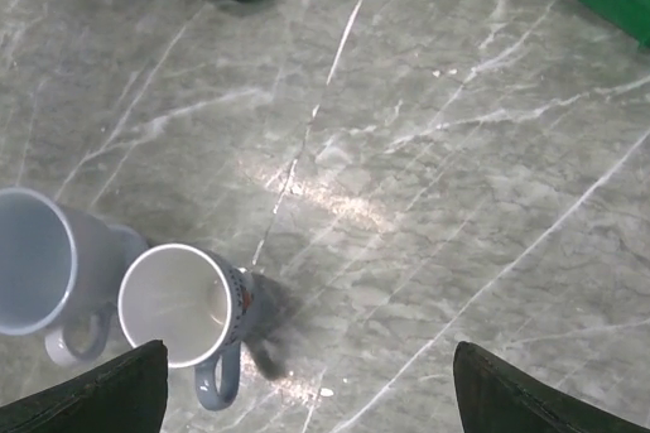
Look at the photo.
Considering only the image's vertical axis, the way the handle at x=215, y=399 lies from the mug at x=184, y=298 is down.
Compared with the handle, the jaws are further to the right in the image.
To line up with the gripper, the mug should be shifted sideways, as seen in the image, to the right.
